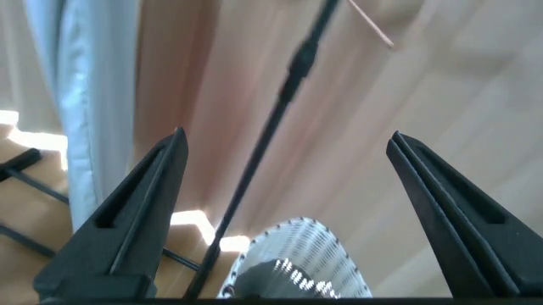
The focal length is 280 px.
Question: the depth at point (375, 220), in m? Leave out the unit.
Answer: 0.823

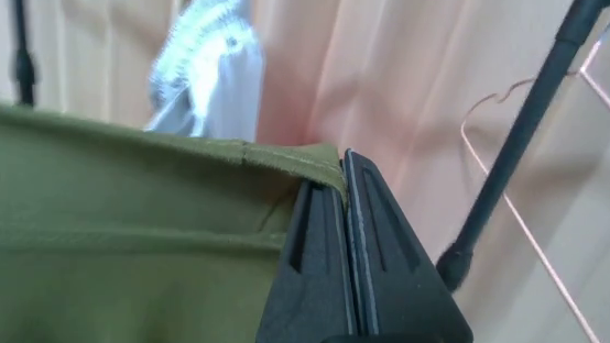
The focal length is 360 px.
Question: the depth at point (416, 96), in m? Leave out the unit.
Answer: 0.550

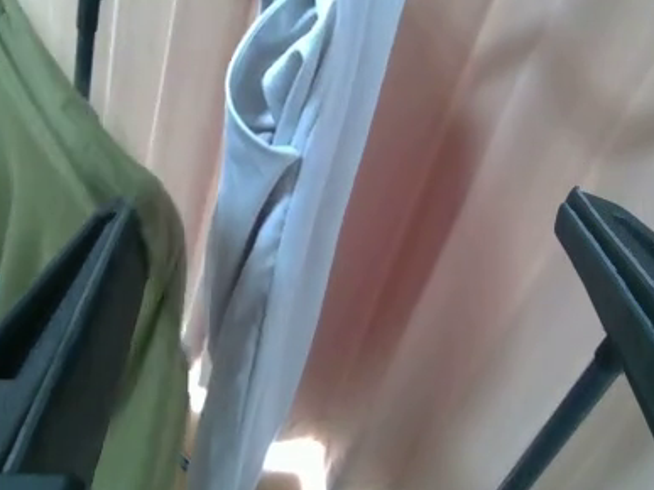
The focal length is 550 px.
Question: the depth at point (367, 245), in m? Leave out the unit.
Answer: 0.805

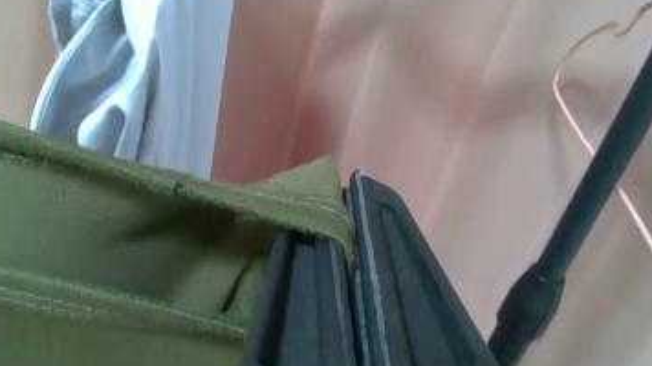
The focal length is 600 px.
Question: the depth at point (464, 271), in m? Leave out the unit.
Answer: 0.664

